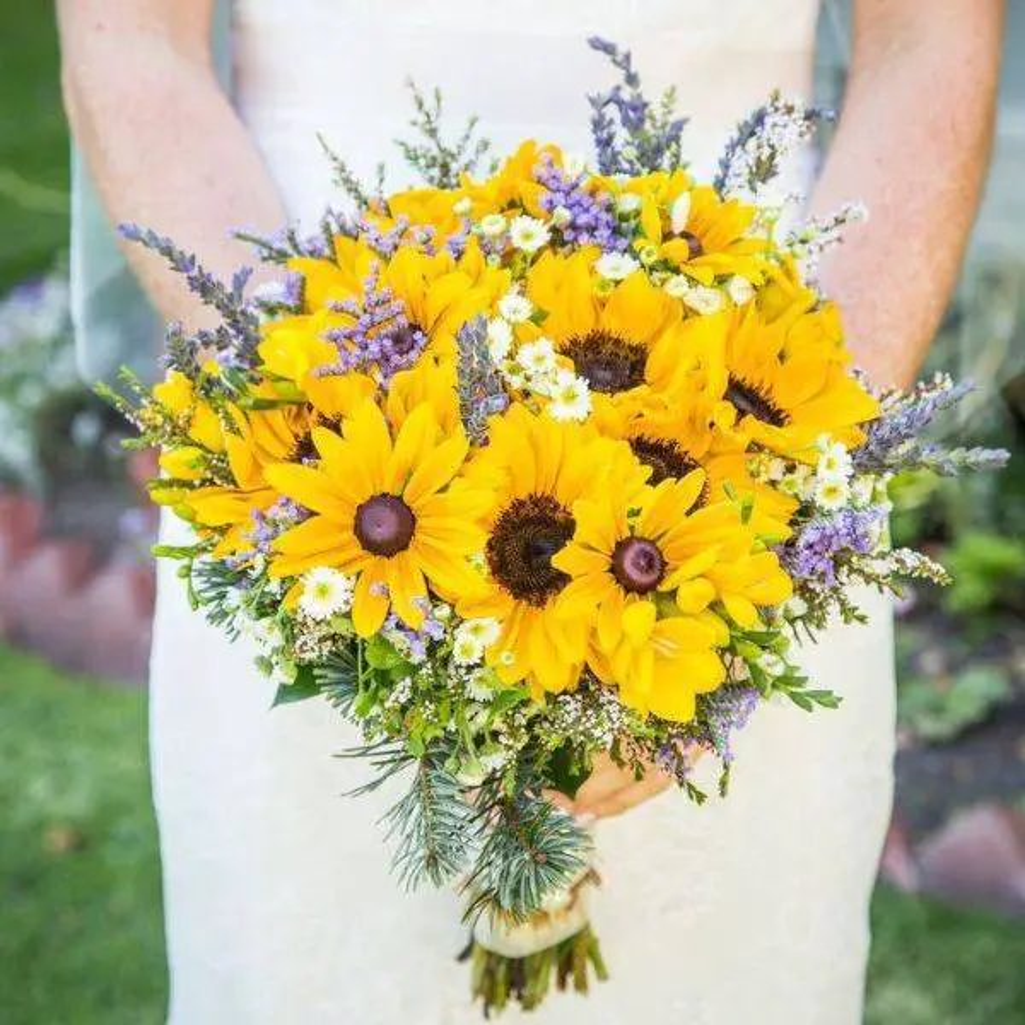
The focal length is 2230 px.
[request] how long the yellow sunflower at (533, 538) is?
[reply] approx. 0.111 metres
[request] Can you estimate how wide the pine sprig at (523, 853) actually is?
[reply] approx. 0.062 metres
[request] The pine sprig at (523, 853) is how far from the camera?
[reply] approx. 0.983 metres
[request] Before the grasp: does the bouquet at (537, 484) fit within a 0.8 metres grip aperture? (Y/N)
[reply] Y
[request] I'd like the distance from the camera to the bouquet at (537, 484).
[reply] approx. 0.909 metres
